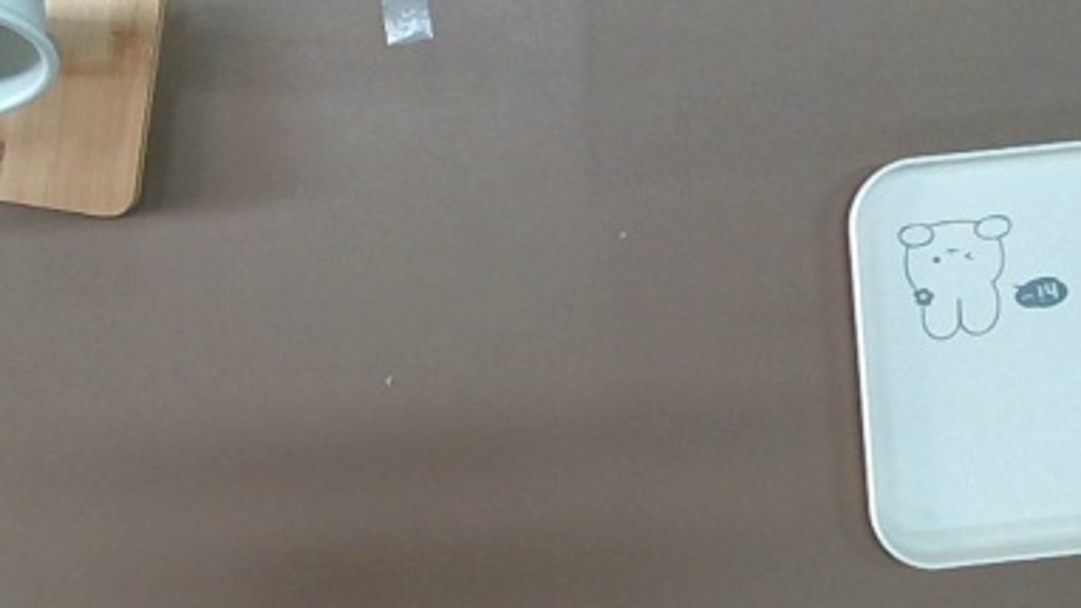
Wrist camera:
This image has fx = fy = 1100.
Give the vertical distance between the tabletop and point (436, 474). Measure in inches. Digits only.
0.0
